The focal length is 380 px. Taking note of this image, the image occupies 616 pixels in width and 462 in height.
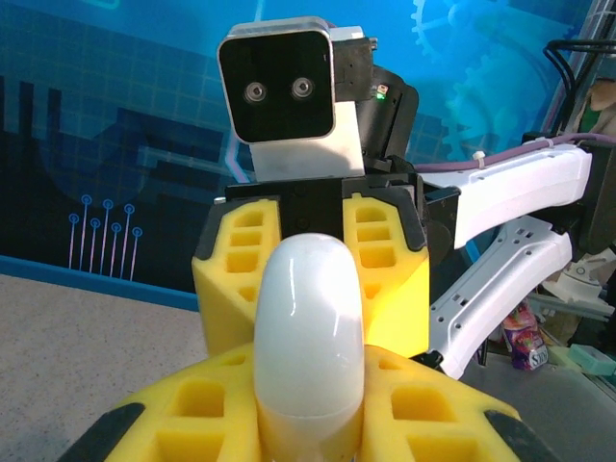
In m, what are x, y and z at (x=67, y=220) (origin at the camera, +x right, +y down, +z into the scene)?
(-0.424, -0.017, 0.656)

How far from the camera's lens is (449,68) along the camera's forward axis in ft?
2.01

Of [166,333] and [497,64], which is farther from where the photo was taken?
[497,64]

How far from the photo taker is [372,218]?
0.14m

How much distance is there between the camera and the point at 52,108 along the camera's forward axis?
1.969 ft

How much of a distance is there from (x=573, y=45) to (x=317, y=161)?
1.814 feet

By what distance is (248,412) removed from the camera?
6.2 cm

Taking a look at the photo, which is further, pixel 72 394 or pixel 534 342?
pixel 534 342

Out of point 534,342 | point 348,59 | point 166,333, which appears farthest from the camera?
point 534,342

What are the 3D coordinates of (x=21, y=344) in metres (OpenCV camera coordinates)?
(-0.359, 0.143, 0.465)

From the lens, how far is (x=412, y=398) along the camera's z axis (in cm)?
6.9

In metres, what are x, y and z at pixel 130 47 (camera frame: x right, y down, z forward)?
(-0.278, -0.286, 0.581)

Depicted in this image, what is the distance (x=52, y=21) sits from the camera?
56.4 cm

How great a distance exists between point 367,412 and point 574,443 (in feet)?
2.21

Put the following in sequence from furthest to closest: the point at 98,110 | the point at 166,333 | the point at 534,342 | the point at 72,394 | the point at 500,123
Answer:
the point at 534,342
the point at 500,123
the point at 98,110
the point at 166,333
the point at 72,394

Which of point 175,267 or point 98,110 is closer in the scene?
point 98,110

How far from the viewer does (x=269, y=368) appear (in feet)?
0.20

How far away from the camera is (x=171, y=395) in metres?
0.07

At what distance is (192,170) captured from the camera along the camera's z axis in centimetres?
64.2

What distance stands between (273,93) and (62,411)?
1.385 ft

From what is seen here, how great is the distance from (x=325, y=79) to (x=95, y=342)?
50.7cm

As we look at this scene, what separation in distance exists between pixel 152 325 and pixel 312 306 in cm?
57.0

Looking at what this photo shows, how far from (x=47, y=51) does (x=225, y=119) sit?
0.29m
